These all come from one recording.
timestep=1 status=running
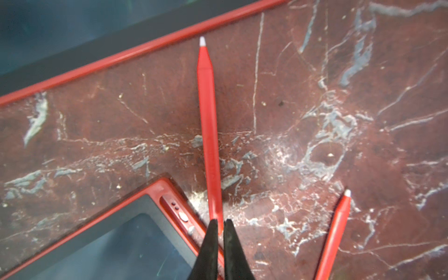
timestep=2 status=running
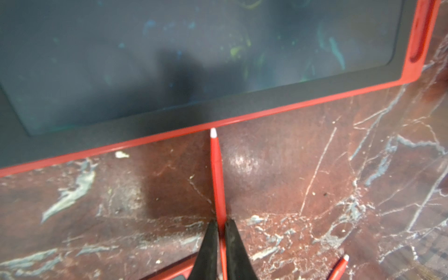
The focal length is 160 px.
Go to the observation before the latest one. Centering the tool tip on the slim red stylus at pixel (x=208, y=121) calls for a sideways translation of 8 mm left.
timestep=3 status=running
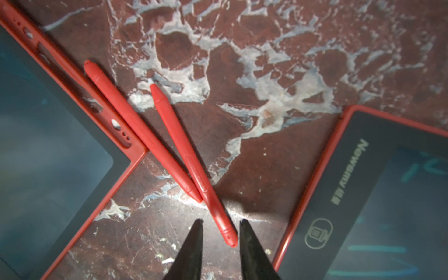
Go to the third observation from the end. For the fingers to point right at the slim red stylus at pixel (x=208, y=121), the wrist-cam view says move up.
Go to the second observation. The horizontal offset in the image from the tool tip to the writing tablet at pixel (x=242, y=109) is 10 mm right.
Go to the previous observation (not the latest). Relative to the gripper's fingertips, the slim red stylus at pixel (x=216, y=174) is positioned 3 mm left, 34 mm up and 4 mm forward.
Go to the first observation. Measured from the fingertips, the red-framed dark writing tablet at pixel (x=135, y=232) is 64 mm away.
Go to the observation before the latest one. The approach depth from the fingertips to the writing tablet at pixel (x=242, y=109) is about 11 mm.
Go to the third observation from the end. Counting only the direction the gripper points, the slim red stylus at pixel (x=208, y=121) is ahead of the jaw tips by 23 mm.
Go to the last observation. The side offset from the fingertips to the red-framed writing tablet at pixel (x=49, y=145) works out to 131 mm left.
